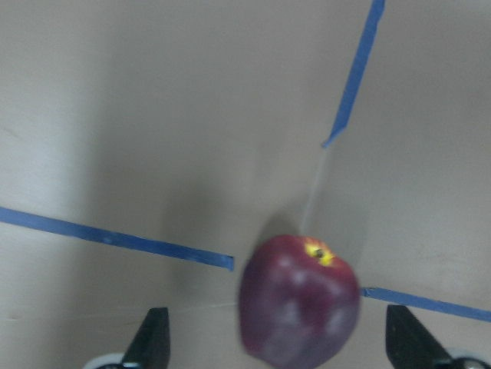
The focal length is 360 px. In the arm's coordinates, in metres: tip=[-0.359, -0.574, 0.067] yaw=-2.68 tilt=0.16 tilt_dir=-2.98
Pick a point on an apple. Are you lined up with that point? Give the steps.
Apple: at (299, 295)
Spot straight below the gripper: (247, 250)
Offset right in the picture ≈ 0.021 m
Offset up in the picture ≈ -0.008 m
Picture right, in the arm's axes = (cos(yaw), sin(yaw)) = (cos(-2.68), sin(-2.68)) = (-0.895, -0.445)
Picture up, in the arm's axes = (-sin(yaw), cos(yaw)) = (0.445, -0.895)
Move = offset right × picture right + offset up × picture up = 0.021 × (-0.895, -0.445) + (-0.008) × (0.445, -0.895) = (-0.022, -0.002) m
Target = tip + move = (-0.359, -0.574) + (-0.022, -0.002) = (-0.381, -0.576) m
Distance to move = √((-0.022)² + (-0.002)²) = 0.022 m
Lined up (within 0.02 m)? 0.022 ≥ 0.02, so no
